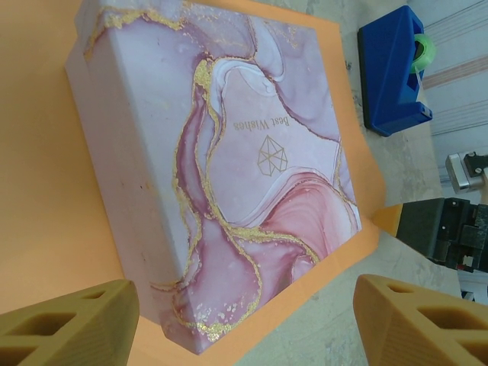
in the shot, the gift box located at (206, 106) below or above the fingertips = above
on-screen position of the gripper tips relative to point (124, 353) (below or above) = above
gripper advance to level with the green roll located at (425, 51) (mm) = 340
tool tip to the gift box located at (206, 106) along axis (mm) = 67
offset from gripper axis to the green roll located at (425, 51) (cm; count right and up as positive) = [23.2, 5.6]
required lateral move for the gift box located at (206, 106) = left
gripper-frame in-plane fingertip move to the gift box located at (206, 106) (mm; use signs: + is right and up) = [-17, 43]
